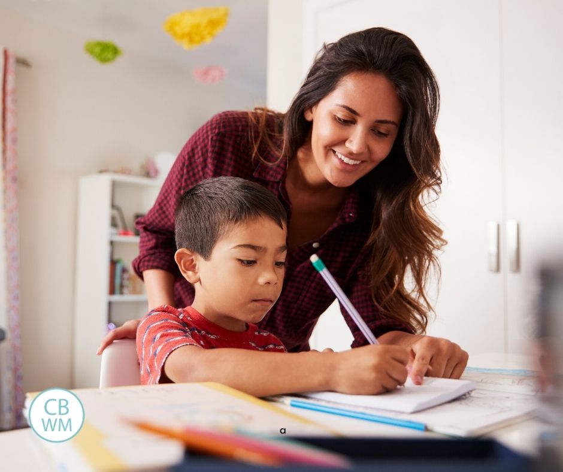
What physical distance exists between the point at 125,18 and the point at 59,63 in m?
0.65

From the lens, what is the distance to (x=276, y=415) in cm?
48

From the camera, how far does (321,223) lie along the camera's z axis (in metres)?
1.44

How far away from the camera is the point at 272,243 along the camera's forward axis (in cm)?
95

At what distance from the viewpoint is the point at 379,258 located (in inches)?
52.7

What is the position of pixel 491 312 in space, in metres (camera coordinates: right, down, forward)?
(0.85, 0.31, 2.29)

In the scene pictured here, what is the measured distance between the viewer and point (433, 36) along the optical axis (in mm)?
2498

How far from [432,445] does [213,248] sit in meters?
0.67

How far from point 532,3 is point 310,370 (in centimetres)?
211

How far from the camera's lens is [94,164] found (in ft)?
14.6

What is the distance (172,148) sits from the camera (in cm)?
504

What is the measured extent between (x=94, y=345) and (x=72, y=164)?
1.38 meters

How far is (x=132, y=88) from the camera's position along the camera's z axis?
4.71 meters

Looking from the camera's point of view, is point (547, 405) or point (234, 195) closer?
point (547, 405)

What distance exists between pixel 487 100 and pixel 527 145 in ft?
0.88

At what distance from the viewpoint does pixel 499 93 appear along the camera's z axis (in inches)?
91.1

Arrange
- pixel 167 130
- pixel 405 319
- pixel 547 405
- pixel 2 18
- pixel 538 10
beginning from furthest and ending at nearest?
1. pixel 167 130
2. pixel 2 18
3. pixel 538 10
4. pixel 405 319
5. pixel 547 405

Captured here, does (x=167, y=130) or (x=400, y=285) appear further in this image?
(x=167, y=130)

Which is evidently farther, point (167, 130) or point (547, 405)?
point (167, 130)

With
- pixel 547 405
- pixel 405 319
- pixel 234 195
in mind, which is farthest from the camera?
pixel 405 319

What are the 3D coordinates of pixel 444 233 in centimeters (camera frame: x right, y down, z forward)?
(70, -1, 243)

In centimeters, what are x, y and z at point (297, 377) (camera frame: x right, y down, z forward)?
(2, 17, 67)

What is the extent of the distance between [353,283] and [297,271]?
143 millimetres
